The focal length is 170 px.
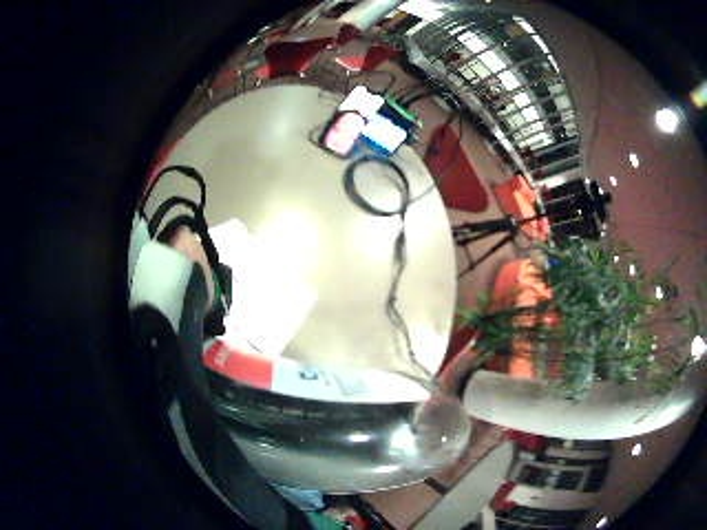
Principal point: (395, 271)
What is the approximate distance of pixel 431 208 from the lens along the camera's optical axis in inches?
17.17

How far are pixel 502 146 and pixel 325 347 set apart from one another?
511.1 cm

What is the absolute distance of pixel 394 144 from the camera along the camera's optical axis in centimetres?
34.6

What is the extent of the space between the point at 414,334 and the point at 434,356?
8.1 cm

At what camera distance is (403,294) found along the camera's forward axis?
1.114 ft

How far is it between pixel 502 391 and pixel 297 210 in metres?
1.746

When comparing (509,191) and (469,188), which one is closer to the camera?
(469,188)

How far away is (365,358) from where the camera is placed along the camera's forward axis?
0.278 meters

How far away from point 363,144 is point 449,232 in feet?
1.073

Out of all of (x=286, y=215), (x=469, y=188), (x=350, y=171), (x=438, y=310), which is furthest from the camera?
(x=469, y=188)

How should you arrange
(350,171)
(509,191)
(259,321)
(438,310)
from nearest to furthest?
(259,321) → (350,171) → (438,310) → (509,191)

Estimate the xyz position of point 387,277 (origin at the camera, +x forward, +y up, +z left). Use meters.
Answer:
(0.326, -0.012, 0.015)

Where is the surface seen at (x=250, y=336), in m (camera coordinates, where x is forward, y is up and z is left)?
(0.180, -0.095, 0.209)

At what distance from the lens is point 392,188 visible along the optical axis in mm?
371

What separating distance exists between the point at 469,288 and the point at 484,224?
1.097 m

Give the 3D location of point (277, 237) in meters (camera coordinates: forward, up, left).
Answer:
(0.227, 0.053, 0.187)

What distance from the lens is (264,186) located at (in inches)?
8.68

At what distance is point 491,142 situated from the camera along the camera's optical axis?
3.131 m

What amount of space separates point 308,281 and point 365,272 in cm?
10.2

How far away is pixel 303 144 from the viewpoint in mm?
268

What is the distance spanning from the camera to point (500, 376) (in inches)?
46.77

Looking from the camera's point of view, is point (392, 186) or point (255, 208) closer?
point (255, 208)
